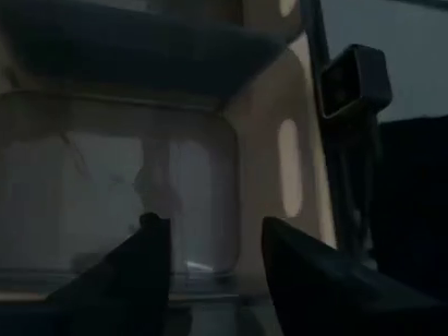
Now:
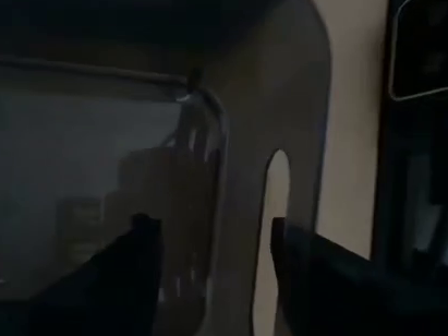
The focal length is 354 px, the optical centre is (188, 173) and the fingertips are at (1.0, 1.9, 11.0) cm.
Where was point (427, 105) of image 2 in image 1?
[341, 124]
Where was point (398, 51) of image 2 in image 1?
[322, 92]
